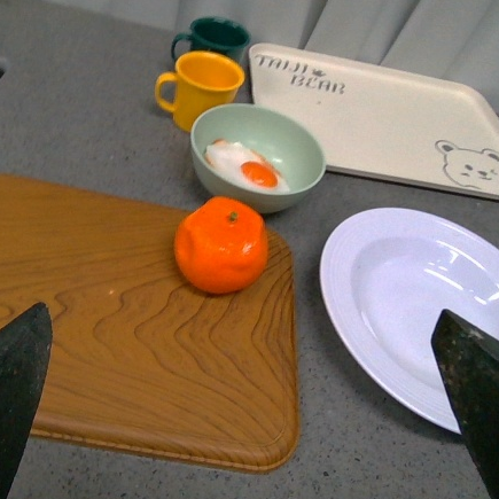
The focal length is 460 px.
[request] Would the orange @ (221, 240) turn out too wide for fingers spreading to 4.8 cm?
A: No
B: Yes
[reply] B
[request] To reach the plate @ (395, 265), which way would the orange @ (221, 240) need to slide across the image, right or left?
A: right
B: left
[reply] A
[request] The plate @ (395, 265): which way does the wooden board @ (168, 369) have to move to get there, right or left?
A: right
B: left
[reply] A
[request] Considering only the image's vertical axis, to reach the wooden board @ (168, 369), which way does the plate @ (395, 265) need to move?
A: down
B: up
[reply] A
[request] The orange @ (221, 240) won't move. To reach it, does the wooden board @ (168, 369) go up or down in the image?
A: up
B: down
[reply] A
